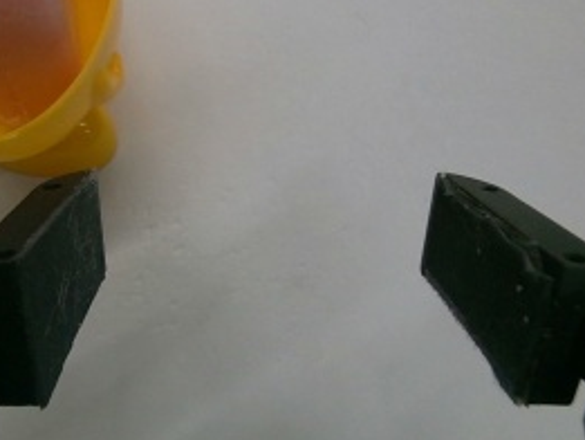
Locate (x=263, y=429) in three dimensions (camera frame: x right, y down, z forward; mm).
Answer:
(-9, 60, 139)

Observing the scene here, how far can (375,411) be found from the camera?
14.9 centimetres

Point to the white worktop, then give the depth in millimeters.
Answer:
(296,81), 197 millimeters

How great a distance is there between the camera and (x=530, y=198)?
19.6 centimetres

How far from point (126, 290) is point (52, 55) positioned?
7.3cm

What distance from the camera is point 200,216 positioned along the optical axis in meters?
0.162

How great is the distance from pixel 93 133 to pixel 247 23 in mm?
91

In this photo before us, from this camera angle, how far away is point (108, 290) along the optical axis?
0.146m

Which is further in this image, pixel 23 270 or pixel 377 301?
pixel 377 301

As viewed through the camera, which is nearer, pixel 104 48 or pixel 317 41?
pixel 104 48

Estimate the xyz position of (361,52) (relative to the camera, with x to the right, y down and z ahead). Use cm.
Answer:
(2.9, -7.1, 21.1)

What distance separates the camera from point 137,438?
131mm

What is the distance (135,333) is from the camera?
14.2 cm

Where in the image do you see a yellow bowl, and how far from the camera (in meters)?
(28,133), 0.108 meters

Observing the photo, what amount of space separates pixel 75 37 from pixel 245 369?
10.2 cm

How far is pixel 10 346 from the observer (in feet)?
0.232

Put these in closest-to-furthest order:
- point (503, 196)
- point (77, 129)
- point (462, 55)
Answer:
point (503, 196)
point (77, 129)
point (462, 55)

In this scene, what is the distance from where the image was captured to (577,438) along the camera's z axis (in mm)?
160
